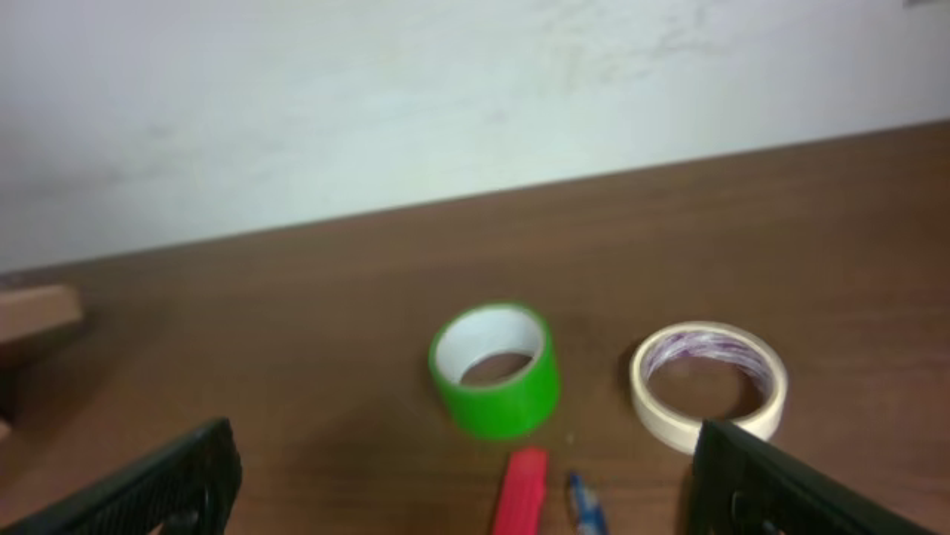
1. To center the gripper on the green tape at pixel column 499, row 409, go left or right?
I'd say right.
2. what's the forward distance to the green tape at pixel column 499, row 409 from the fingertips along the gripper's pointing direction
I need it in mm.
181 mm more.
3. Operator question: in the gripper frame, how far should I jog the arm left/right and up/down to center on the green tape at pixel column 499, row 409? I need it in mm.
Move 18 mm right and 149 mm down.
